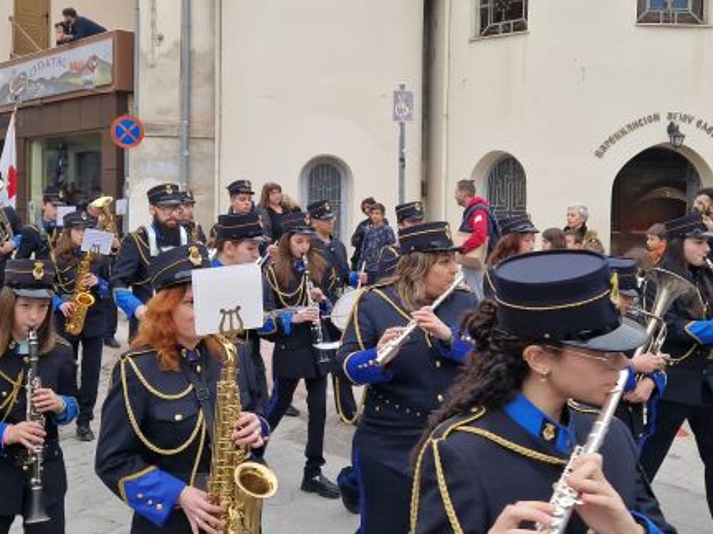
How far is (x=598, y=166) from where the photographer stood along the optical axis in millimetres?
15534

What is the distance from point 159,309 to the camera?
346 cm

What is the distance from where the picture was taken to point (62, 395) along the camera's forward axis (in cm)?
436

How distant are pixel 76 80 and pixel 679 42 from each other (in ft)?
43.0

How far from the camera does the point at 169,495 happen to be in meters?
3.21

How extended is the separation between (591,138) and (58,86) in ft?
41.7

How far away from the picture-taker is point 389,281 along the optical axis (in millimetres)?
4905

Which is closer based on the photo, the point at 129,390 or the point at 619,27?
the point at 129,390

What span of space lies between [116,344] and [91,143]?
36.5 ft

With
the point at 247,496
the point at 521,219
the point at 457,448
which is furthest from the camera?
the point at 521,219

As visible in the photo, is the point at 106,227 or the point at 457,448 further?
the point at 106,227

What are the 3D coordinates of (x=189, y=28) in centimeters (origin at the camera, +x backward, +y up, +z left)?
(-1839, 505, 354)

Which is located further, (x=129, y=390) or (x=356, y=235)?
(x=356, y=235)

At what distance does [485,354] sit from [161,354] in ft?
5.01

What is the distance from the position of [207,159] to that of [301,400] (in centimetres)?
983

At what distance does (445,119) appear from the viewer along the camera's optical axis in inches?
692

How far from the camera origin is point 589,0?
15.3 metres

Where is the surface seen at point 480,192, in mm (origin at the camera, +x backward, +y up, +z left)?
(-17340, 1459, -2403)

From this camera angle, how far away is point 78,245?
9.46 metres

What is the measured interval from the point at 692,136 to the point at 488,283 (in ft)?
47.0

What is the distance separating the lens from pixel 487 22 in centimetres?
1719

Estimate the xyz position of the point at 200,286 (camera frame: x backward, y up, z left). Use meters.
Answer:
(-3.18, -0.07, 0.56)

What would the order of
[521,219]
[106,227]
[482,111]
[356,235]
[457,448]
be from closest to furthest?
[457,448] → [521,219] → [106,227] → [356,235] → [482,111]
